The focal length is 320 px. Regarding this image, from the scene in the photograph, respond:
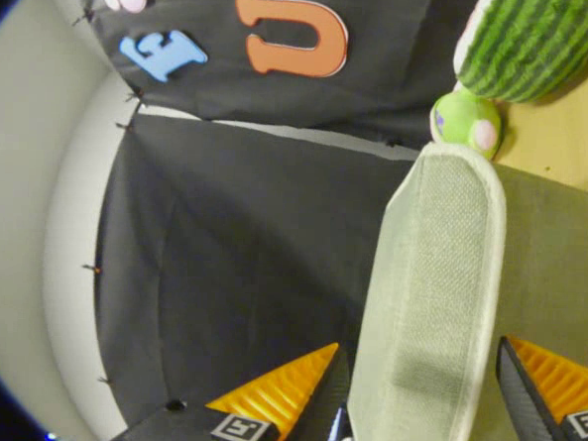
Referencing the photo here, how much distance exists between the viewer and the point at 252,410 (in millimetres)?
89

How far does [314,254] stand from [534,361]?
0.953m

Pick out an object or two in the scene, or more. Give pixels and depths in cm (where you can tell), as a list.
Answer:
- watermelon plush [537, 22]: 17.5 cm
- green fabric storage box [469, 294]

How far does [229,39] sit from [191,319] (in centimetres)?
105.5

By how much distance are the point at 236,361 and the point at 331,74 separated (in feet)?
3.630

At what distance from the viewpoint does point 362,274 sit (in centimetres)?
98.6

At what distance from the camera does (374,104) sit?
80.7cm

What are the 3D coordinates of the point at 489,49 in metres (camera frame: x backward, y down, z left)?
(-0.238, -0.209, -0.182)

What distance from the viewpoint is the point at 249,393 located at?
0.331 feet

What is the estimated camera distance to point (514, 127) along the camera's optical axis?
0.367m

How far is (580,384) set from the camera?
0.202 ft

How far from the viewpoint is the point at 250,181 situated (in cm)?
111.8

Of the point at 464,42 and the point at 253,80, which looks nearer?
the point at 464,42

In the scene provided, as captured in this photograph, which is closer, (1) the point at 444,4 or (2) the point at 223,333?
(1) the point at 444,4

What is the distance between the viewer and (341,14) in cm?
54.1

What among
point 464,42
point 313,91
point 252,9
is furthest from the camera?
point 313,91

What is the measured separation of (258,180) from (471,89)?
851 millimetres

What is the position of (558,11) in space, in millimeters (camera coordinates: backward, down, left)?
(-151, -229, -212)
